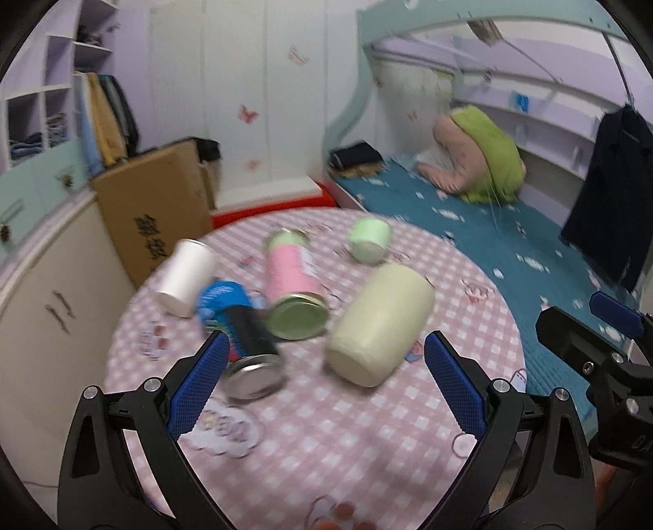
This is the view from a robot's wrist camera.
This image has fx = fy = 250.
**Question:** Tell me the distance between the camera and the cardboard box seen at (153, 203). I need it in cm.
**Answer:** 81.2 centimetres

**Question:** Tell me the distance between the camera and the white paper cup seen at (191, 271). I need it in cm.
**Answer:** 28.9 centimetres

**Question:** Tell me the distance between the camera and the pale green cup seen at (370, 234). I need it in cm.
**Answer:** 34.6 centimetres

